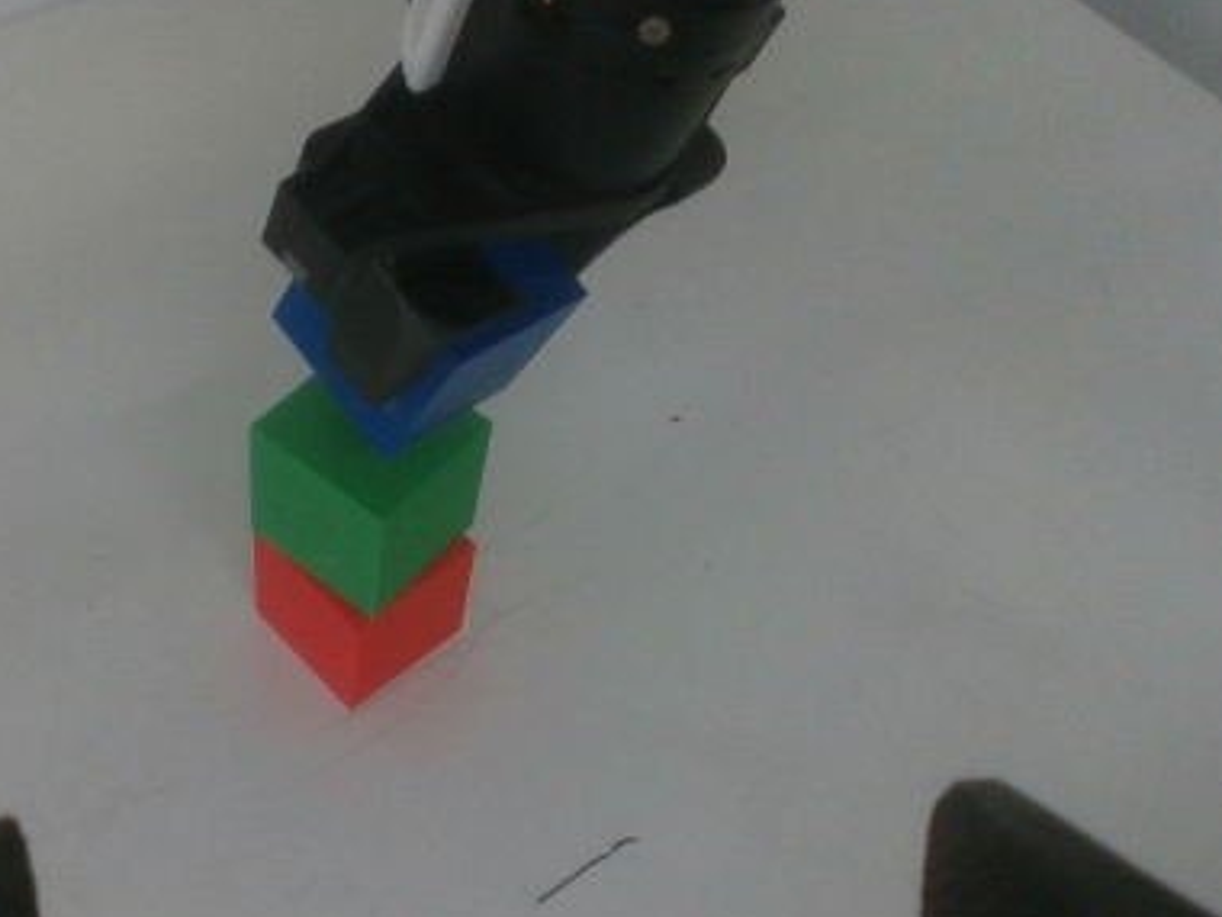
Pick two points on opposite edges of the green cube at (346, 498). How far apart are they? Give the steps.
Real span ~ 6.7 cm
Edge pixels: (252, 480), (469, 523)
Apparent span = sqrt((469 - 252)**2 + (523 - 480)**2) = 221 px
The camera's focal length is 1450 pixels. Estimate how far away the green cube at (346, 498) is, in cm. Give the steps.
Depth = focal length * real span / apparent span = 1450 * 6.7 / 221 = 44.0 cm
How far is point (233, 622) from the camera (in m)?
0.506
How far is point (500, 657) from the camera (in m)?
0.503
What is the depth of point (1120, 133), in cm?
69.2
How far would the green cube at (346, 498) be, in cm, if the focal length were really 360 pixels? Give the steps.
Depth = focal length * real span / apparent span = 360 * 6.7 / 221 = 10.9 cm
